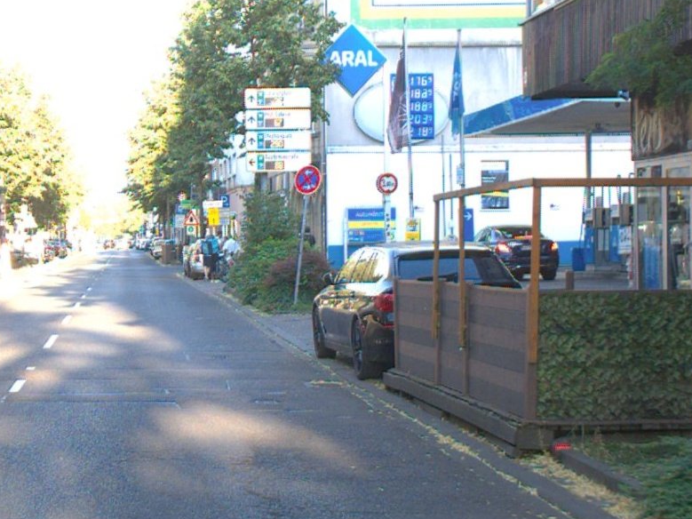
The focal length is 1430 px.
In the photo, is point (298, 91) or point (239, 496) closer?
point (239, 496)

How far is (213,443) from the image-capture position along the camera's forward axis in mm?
10986

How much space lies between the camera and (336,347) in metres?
19.2

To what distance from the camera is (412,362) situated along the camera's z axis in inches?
571

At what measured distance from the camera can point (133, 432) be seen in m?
11.6

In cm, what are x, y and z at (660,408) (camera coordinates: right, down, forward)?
(221, 101, 1056)

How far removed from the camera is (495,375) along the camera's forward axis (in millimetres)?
11592

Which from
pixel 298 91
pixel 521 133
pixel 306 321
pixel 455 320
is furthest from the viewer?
pixel 521 133

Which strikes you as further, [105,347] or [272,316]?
[272,316]

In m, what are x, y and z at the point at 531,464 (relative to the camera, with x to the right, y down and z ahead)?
(1.26, 1.33, 10.06)

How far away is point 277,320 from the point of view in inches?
1054

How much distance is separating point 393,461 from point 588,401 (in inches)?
56.9

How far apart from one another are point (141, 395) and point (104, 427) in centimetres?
237

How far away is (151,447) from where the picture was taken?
10819 millimetres

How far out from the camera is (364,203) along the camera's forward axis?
52787 mm

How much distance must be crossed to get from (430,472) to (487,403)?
165 cm

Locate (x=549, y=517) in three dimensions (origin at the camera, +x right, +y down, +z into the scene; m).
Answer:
(1.14, 1.39, 8.33)

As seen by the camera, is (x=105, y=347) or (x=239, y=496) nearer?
(x=239, y=496)

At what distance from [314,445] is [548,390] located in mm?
1911

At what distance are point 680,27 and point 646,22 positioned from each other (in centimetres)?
38

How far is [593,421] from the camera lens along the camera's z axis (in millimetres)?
10481

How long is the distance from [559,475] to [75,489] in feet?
10.3

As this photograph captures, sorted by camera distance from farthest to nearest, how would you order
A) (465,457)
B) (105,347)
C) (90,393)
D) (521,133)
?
(521,133) > (105,347) > (90,393) > (465,457)
